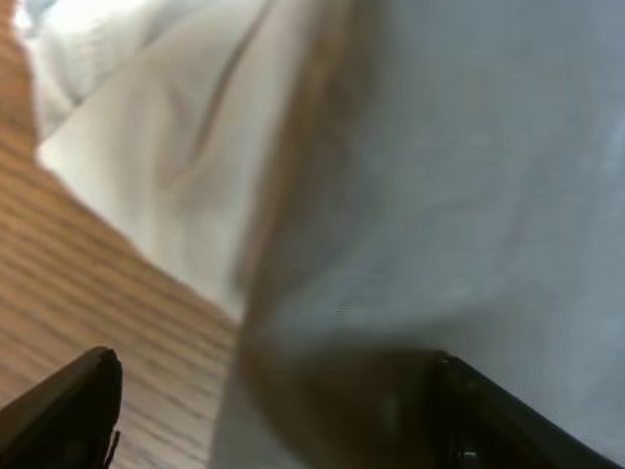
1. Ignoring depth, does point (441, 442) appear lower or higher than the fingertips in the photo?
lower
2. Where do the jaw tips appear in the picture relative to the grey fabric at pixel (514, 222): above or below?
below
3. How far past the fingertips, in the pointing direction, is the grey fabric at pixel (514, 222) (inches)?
2.0 in
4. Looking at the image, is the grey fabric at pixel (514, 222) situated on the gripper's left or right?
right
